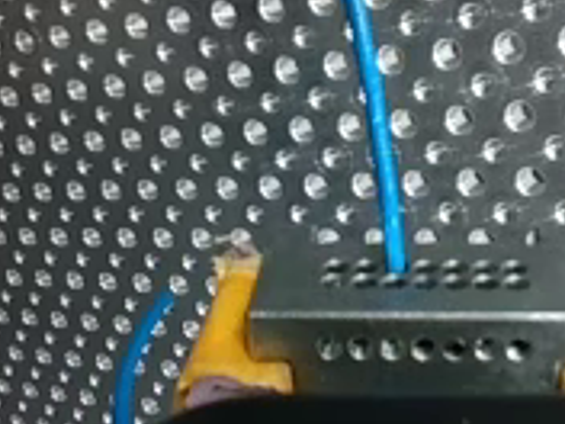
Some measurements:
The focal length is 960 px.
Pixel (x=531, y=107) — depth? (Unit: mm) Answer in a sentence. Answer: The camera is 274 mm from pixel (x=531, y=107).
What is the distance between the camera and pixel (x=62, y=14)? (Unit: mm) Tell me briefly. Answer: Somewhere near 372 mm.
Okay, pixel (x=447, y=223) versus pixel (x=168, y=97): which one's closer to the camera? Answer in a sentence. Answer: It's pixel (x=447, y=223).
Where along the depth axis is pixel (x=226, y=117), counting from the camera? (Unit: mm) Answer in a sentence. Answer: The camera is 345 mm from pixel (x=226, y=117).
How far back from the lens is pixel (x=492, y=56)? (Unit: mm) Tell me briefly. Answer: Estimated at 274 mm.
camera to pixel (x=528, y=69) distance pls
(Unit: mm) Tell me briefly. Answer: Somewhere near 269 mm.
